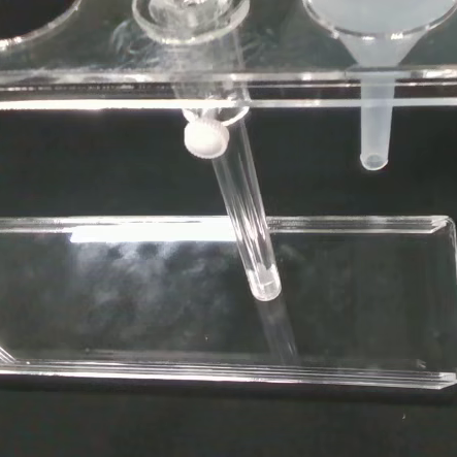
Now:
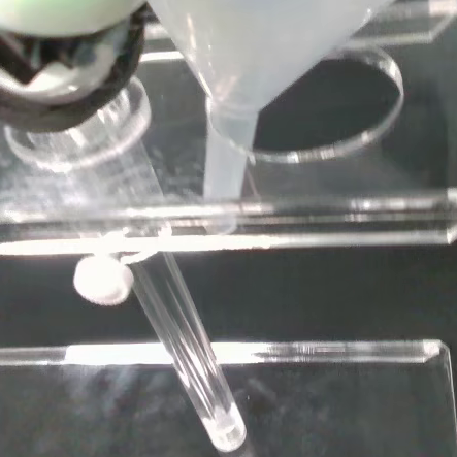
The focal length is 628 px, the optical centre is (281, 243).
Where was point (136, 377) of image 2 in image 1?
[180, 242]
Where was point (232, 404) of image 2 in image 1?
[272, 263]
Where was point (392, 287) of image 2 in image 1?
[407, 170]
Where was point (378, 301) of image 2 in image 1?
[394, 182]
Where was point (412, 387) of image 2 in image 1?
[422, 253]
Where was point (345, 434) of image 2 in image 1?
[364, 290]
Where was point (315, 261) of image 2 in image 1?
[337, 146]
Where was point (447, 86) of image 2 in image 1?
out of view
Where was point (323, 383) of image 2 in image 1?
[345, 249]
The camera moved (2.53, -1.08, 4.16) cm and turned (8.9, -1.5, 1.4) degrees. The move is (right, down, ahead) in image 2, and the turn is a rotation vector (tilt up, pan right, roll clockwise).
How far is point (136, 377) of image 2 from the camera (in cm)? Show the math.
In image 1: (180, 242)
Lens distortion: small
Without the rotation = (180, 242) rotated by (-8.9, 1.5, -1.4) degrees = (197, 342)
Parallax in x = 197 - 136 = 61 px
Pixels from centre = 197 - 281 = -84 px
Depth = (focal length · move right - pixels from centre · move ahead) / parallax = (628 · 2.53 - (-84) · 4.16) / 61 = (1588.84 - (-349.44)) / 61 = 1938.28 / 61 = 31.8 cm
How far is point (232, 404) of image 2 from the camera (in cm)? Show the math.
In image 1: (272, 263)
Lens distortion: small
Without the rotation = (272, 263) rotated by (-8.9, 1.5, -1.4) degrees = (290, 362)
Parallax in x = 290 - 232 = 58 px
Pixels from centre = 290 - 281 = 9 px
Depth = (focal length · move right - pixels from centre · move ahead) / parallax = (628 · 2.53 - 9 · 4.16) / 58 = (1588.84 - 37.44) / 58 = 1551.4 / 58 = 26.7 cm
